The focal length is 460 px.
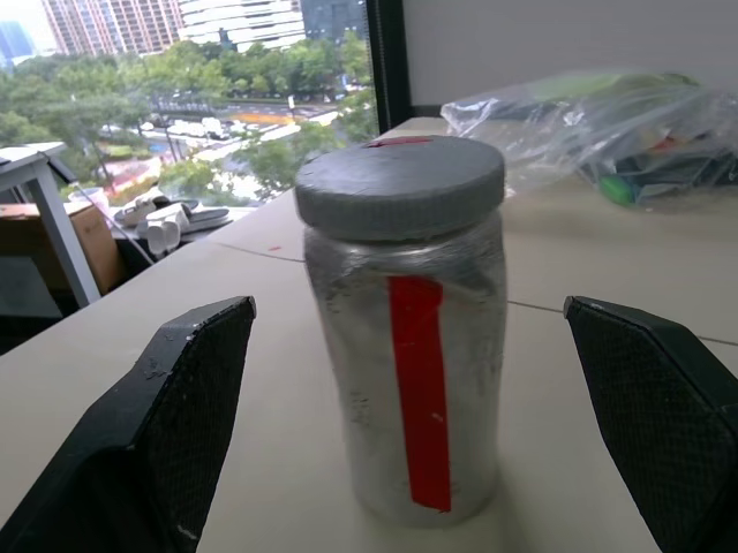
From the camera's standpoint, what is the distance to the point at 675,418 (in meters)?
0.06

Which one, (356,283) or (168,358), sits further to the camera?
(356,283)

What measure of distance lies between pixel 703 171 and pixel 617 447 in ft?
1.16

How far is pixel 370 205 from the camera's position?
9.2 centimetres

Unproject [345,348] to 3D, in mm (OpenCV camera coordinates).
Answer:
(-6, 18, 113)

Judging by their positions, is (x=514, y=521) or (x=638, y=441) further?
(x=514, y=521)

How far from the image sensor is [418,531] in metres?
0.14

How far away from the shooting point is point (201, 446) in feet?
0.23

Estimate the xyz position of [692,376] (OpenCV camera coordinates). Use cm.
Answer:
(4.6, 1.4, 6.4)

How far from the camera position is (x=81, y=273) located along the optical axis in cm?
97.3

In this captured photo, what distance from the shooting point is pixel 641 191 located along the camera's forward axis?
1.146 feet

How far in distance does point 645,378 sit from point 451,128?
445mm

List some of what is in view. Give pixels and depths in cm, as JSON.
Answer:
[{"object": "jar", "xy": [404, 333], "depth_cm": 10.4}]

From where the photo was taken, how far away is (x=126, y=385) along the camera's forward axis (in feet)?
0.22

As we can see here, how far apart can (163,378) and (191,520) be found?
0.90 inches

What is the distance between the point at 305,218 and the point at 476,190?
3.8 cm

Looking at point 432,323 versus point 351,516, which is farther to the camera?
point 351,516

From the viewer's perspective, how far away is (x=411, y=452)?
12.7cm
